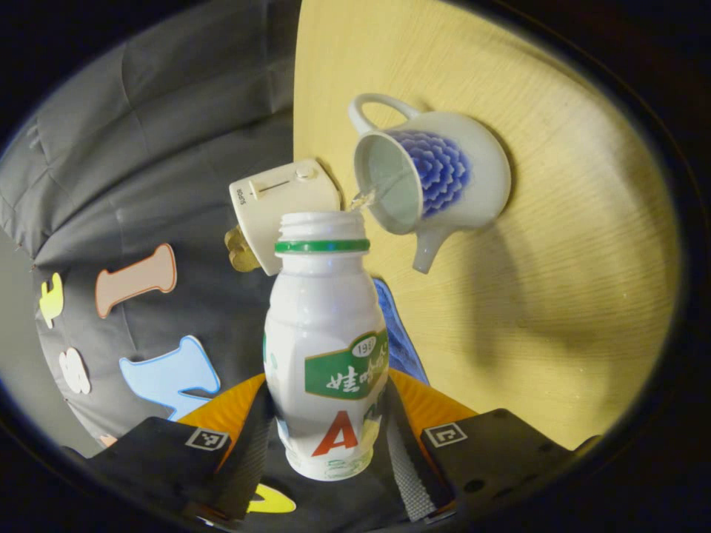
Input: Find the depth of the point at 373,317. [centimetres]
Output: 9.4 centimeters
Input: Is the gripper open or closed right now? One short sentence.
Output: It's closed around a white bottle.
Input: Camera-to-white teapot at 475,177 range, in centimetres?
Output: 13.0 centimeters
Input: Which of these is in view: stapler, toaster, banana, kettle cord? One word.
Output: Toaster
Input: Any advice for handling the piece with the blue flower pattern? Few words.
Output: Gently, it looks breakable
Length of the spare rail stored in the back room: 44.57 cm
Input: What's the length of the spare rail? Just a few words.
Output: 44.57 cm
